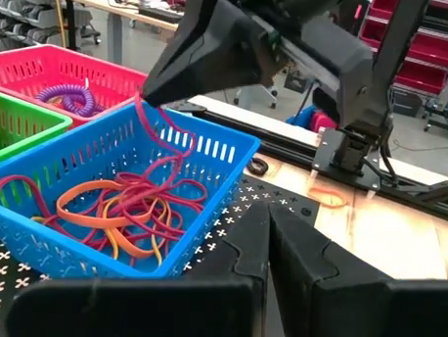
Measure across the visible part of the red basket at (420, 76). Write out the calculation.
True span ≈ 26.7 cm
Opposite edges: (417, 89), (424, 66)
Span in the image = √((424 − 417)² + (89 − 66)²) = 24 px
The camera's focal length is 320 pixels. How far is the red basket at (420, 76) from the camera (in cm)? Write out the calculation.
Depth = focal length × true span ÷ span in the image = 320 × 26.7 ÷ 24 = 356.0 cm
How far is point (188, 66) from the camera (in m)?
0.185
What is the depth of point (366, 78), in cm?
15.5
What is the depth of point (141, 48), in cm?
359.9
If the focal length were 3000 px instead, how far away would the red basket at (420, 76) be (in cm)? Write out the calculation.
Depth = focal length × true span ÷ span in the image = 3000 × 26.7 ÷ 24 = 3337.5 cm
